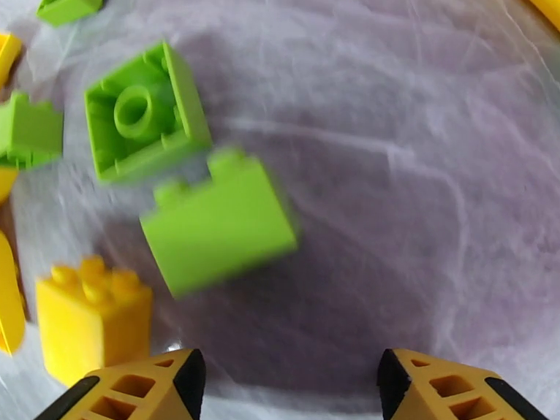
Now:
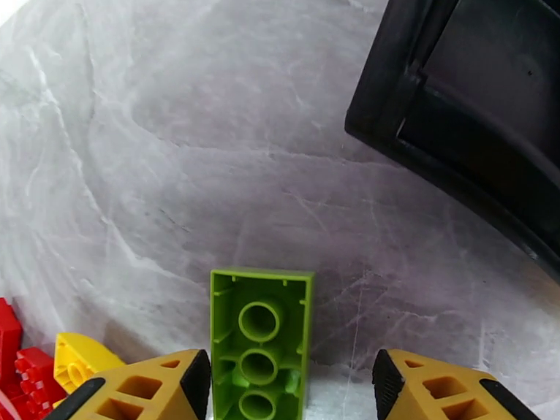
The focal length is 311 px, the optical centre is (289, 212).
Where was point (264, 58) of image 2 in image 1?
out of view
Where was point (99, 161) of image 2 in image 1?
out of view
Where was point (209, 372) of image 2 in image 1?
on the gripper
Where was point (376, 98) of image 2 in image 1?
out of view
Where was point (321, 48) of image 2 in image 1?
out of view
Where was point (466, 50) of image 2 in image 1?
out of view
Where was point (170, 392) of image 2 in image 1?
on the gripper
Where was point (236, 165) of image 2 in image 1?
out of view
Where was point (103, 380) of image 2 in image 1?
on the gripper
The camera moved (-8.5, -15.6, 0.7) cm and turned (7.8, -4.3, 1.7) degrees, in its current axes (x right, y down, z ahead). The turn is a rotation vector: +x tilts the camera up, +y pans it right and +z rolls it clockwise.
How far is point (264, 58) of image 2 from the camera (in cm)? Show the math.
Match in image 1: out of view, so can't triangulate
Depth ≈ 12.3 cm
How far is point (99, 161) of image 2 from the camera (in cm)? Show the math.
Match in image 1: out of view, so can't triangulate
Depth ≈ 13.2 cm
